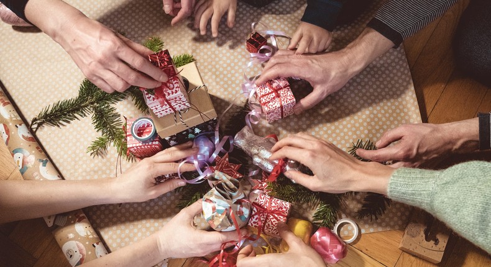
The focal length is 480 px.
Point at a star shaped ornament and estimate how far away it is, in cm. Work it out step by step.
Location: (227, 167)
Endpoints: (215, 161), (242, 176)
Span in the image = √((242 - 215)² + (176 - 161)²) = 31 px
Physical span ≈ 4.7 cm
Distance from the camera = focal length × physical span / span in the image = 480 × 4.7 / 31 = 72.8 cm
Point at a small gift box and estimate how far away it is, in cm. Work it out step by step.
Location: (192, 113)
Endpoints: (168, 136), (202, 81)
Span in the image = √((202 - 168)² + (136 - 81)²) = 65 px
Physical span ≈ 9.5 cm
Distance from the camera = focal length × physical span / span in the image = 480 × 9.5 / 65 = 70.2 cm
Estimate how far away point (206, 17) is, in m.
0.811
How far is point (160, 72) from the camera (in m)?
0.630
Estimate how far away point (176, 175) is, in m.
0.750
